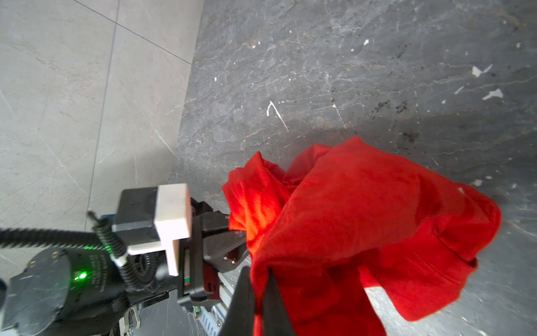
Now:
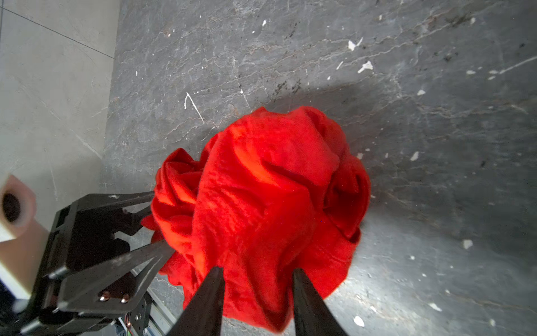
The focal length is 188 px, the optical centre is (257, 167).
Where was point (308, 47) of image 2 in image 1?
[420, 69]
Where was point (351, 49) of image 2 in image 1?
[476, 75]
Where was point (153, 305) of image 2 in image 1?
[221, 286]
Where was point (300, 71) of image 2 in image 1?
[408, 92]
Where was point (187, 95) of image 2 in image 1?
[271, 103]
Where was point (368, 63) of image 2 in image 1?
[497, 91]
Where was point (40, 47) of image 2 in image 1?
[137, 54]
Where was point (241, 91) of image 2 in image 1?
[333, 105]
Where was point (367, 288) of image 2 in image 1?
[476, 312]
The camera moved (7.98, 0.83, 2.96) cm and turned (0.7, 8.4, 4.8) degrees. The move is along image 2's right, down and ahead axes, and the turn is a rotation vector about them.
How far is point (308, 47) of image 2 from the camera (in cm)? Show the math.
In image 1: (420, 69)
Lens distortion: small, but non-square pixels can throw off triangulation
Depth by eye ~ 19.2 cm
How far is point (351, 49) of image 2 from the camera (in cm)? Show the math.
In image 1: (476, 75)
Lens distortion: small, but non-square pixels can throw off triangulation
Depth by eye ~ 16.9 cm
